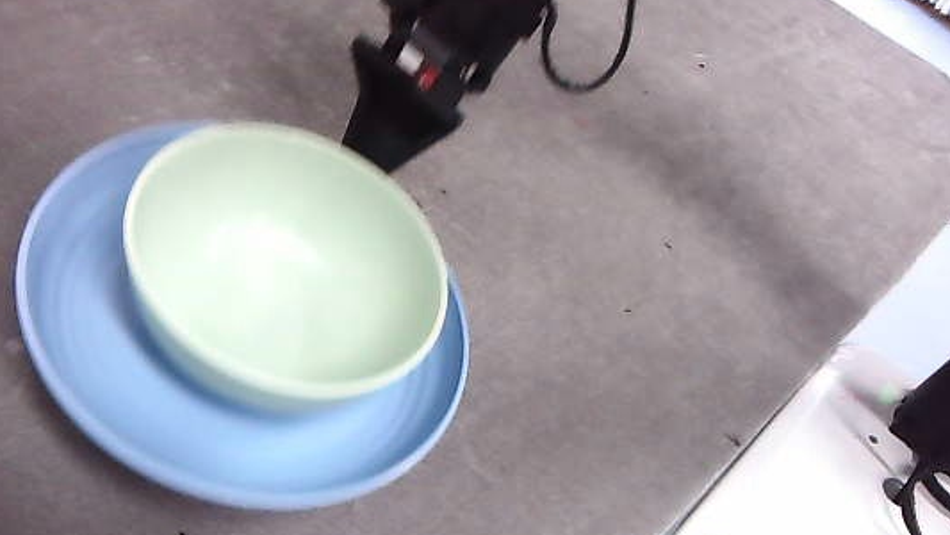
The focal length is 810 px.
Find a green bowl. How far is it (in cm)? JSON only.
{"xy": [287, 270], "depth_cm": 41.9}
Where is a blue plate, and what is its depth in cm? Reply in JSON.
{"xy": [207, 448], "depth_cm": 36.8}
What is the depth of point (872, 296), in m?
0.600
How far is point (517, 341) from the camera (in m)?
0.490
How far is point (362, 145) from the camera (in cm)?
47.3
